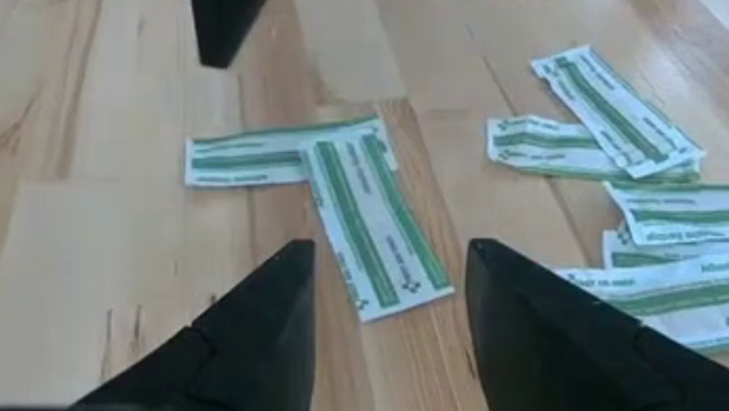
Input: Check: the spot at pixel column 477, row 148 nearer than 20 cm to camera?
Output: No
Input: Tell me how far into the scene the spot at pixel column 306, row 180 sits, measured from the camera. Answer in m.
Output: 0.284 m
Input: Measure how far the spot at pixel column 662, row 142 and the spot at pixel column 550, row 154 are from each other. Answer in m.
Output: 0.049 m
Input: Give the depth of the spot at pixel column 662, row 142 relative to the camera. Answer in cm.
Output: 29.5 cm
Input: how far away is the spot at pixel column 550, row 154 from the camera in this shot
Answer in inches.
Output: 11.5 in
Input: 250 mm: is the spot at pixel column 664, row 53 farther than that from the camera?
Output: Yes
